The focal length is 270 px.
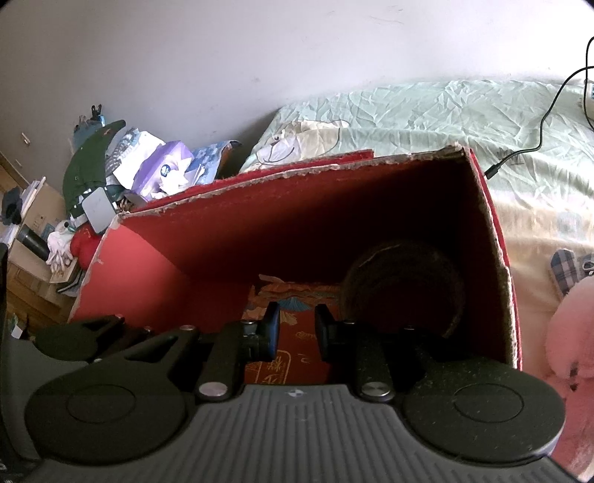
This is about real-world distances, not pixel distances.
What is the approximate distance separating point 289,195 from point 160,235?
15.0 cm

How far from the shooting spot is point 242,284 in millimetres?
287

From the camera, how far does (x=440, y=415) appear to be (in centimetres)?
4.4

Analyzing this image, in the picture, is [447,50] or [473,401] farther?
[447,50]

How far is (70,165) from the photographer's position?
516 millimetres

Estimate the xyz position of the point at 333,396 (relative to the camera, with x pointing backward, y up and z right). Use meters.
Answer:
(-0.053, -0.034, 0.008)

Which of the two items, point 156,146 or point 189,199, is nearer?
point 189,199

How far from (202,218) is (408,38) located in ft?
1.438

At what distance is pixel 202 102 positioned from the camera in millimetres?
583

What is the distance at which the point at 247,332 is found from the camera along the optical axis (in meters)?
0.093

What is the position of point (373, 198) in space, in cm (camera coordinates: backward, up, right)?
(-15.4, 2.4, 4.4)

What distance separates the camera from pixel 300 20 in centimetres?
37.3

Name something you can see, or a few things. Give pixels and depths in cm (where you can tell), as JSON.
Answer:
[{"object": "pale green sheet", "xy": [446, 119], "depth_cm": 32.2}, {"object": "dark round container", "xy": [405, 282], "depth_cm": 18.8}, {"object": "pink plush toy", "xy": [572, 334]}]

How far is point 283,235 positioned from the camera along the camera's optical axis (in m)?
0.200

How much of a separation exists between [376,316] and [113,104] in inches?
35.06

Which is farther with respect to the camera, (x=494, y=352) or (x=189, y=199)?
(x=189, y=199)

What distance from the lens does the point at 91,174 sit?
0.488 metres

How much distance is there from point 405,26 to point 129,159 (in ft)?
1.988
